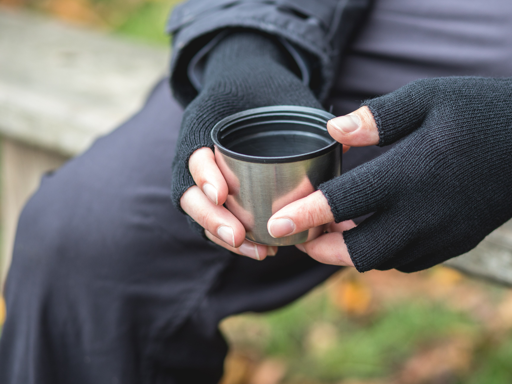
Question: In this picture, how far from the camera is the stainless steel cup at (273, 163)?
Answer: 18.4 inches.

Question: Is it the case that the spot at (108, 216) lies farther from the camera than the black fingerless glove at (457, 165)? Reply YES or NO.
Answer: YES.

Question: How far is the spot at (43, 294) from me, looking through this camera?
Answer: 22.7 inches.

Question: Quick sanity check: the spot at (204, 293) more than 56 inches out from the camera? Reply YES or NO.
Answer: NO.

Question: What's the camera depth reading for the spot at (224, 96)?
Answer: 21.3 inches.

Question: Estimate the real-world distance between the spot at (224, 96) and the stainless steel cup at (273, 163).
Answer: 3.6 inches.

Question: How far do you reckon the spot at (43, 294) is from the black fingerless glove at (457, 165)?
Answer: 11.6 inches.

